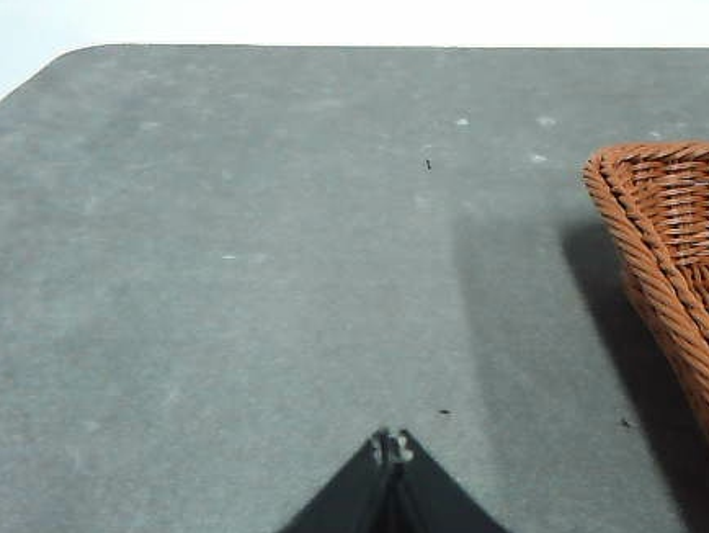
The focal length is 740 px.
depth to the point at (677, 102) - 59.9 cm
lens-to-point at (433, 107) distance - 59.3 cm
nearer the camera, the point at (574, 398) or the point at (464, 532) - The point at (464, 532)
